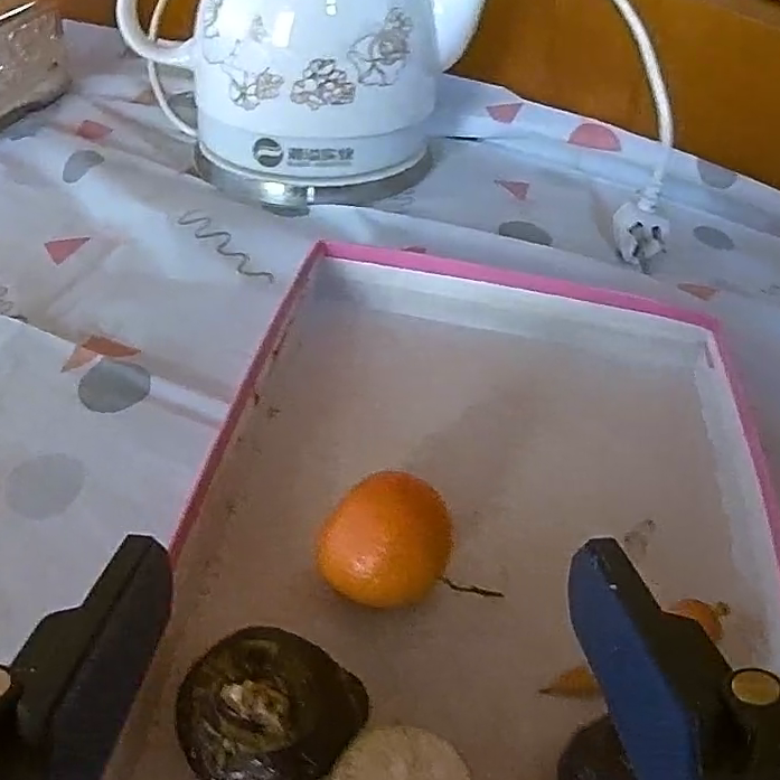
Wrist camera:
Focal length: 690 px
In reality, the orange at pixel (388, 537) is 3.5 cm wide.
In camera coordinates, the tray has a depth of 27.2 cm.
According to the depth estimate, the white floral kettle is 32.6 cm from the camera.
